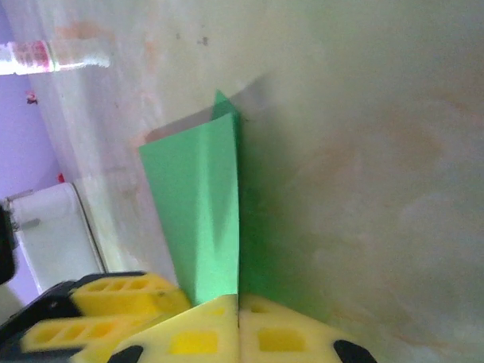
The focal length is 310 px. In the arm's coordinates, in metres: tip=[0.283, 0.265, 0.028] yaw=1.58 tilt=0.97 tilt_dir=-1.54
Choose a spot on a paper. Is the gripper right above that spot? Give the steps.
Paper: at (202, 211)
Where the gripper would land: (276, 286)
Error right in the picture ≈ -0.040 m
Error up in the picture ≈ 0.010 m
Picture right, in the arm's axes = (cos(yaw), sin(yaw)) = (cos(1.58), sin(1.58)) = (-0.009, 1.000)
Picture up, in the arm's axes = (-sin(yaw), cos(yaw)) = (-1.000, -0.009)
Move = error right × picture right + error up × picture up = -0.040 × (-0.009, 1.000) + 0.010 × (-1.000, -0.009) = (-0.010, -0.040) m
New position = tip + move = (0.283, 0.265) + (-0.010, -0.040) = (0.273, 0.225) m
Length of the move = √((-0.010)² + (-0.040)²) = 0.041 m
Lined up (within 0.02 m)? 0.041 ≥ 0.02, so no
